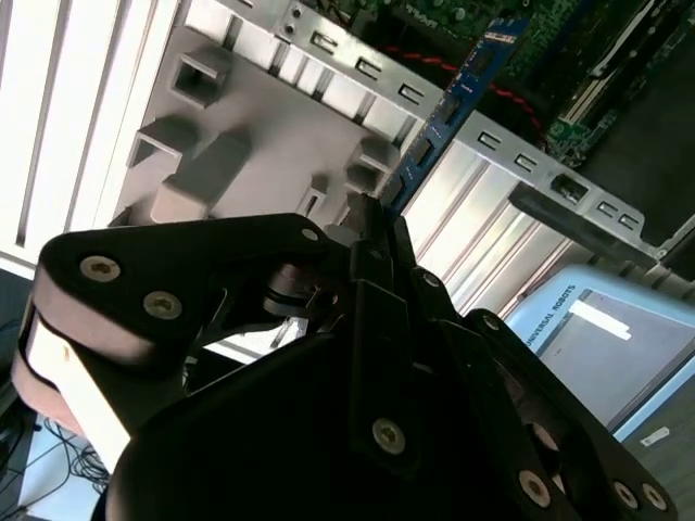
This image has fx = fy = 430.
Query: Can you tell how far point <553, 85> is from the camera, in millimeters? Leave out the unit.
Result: 298
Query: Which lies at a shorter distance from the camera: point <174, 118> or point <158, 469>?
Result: point <158, 469>
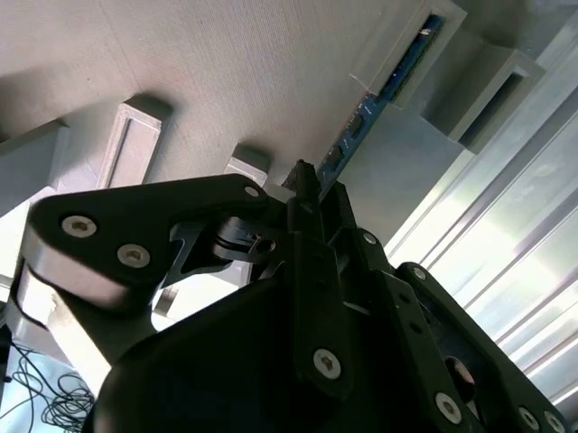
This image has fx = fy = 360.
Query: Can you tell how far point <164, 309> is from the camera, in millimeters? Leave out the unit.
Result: 222
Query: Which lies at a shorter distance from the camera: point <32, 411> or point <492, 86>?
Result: point <492, 86>
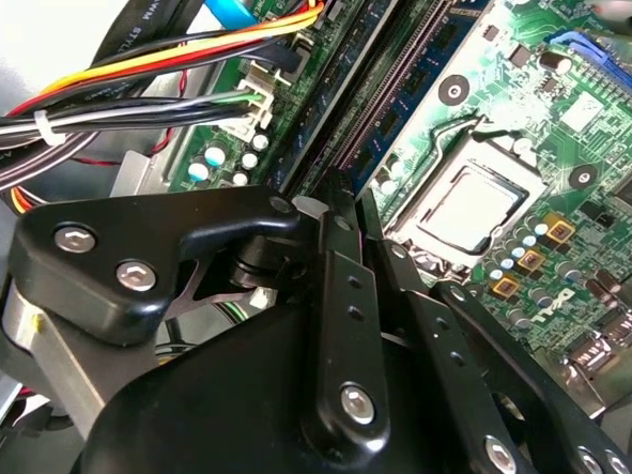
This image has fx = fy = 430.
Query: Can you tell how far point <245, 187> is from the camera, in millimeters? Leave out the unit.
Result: 116
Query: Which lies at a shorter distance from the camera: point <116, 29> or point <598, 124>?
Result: point <116, 29>
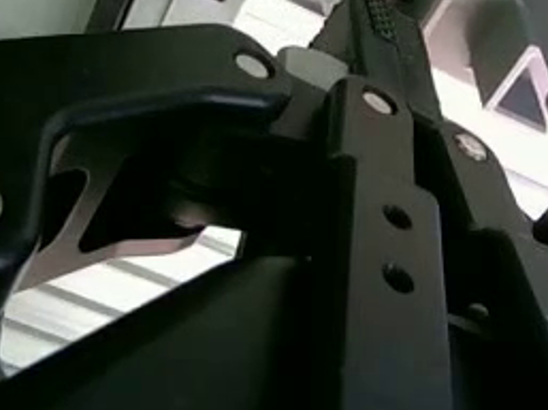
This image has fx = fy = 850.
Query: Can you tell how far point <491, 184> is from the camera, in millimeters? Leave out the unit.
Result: 121
